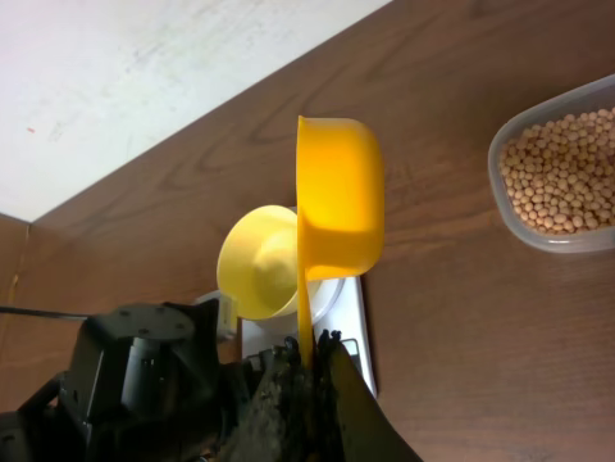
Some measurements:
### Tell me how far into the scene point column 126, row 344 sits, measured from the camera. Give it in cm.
25.3

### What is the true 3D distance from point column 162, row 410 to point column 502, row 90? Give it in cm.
42.0

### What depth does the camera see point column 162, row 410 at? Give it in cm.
27.3

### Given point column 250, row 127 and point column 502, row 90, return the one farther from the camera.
point column 250, row 127

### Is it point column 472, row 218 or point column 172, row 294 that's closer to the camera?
point column 472, row 218

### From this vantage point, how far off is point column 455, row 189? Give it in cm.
41.7

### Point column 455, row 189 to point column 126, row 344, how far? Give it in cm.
32.6

